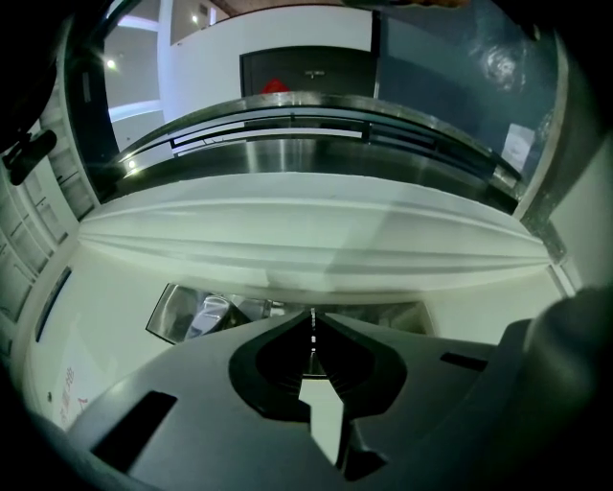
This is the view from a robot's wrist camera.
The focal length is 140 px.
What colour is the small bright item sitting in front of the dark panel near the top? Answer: Red
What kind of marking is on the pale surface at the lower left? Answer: Reddish writing
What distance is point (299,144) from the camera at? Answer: roughly 30.4 cm
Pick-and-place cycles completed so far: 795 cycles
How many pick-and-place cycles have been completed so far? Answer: So far, 795 cycles have been completed.
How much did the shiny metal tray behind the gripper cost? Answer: Can't tell from the photo
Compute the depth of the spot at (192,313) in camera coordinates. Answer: roughly 13.0 cm
